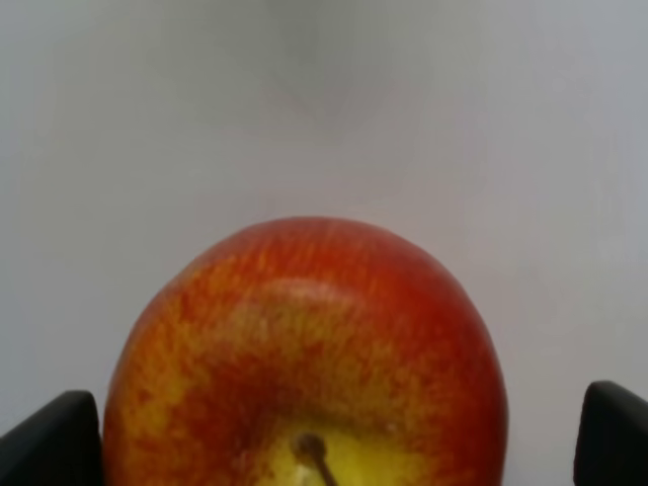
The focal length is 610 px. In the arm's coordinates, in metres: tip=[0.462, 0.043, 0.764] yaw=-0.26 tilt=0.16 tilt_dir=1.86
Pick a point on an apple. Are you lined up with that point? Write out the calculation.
Apple: at (316, 353)
Going straight down, the gripper lands at: (345, 404)
Gap right in the picture ≈ -0.004 m
Gap up in the picture ≈ 0.018 m
Picture right, in the arm's axes = (cos(yaw), sin(yaw)) = (cos(-0.26), sin(-0.26)) = (0.966, -0.257)
Picture up, in the arm's axes = (-sin(yaw), cos(yaw)) = (0.257, 0.966)
Move = gap right × picture right + gap up × picture up = -0.004 × (0.966, -0.257) + 0.018 × (0.257, 0.966) = (0.001, 0.018) m
Target = tip + move = (0.462, 0.043) + (0.001, 0.018) = (0.463, 0.061) m
Length of the move = √(0.001² + 0.018²) = 0.018 m
Lined up (within 0.02 m)? 0.018 < 0.02, so yes
